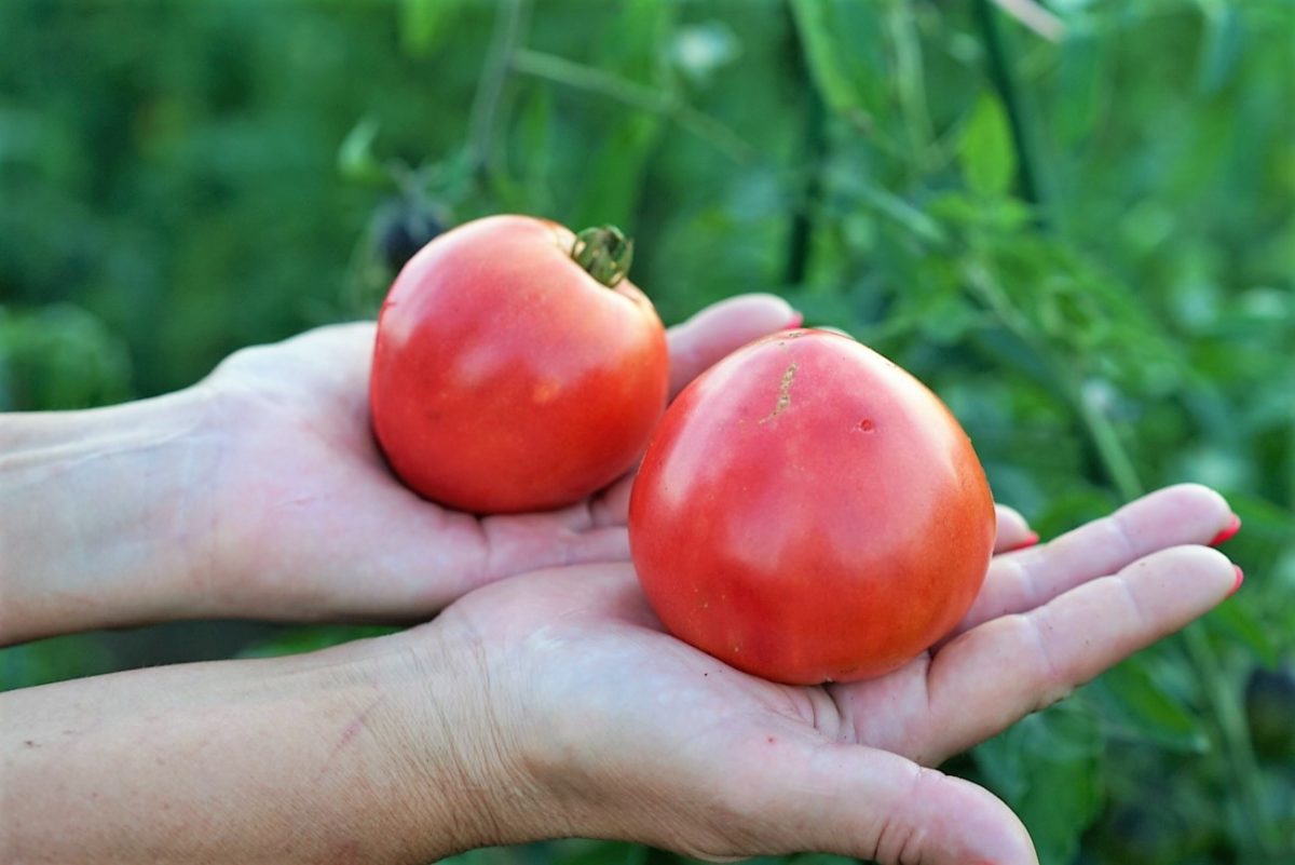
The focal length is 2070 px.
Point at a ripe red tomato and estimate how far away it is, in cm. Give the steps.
Pixel: (810, 512)
Opposite edges: (640, 470), (990, 556)
Apparent size = sqrt((990 - 640)^2 + (556 - 470)^2) = 360 px
Physical size ≈ 8.7 cm
Distance = focal length * physical size / apparent size = 2070 * 8.7 / 360 = 50.0 cm
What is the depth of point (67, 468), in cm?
59.3
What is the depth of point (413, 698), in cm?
52.0
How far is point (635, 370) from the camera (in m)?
0.56
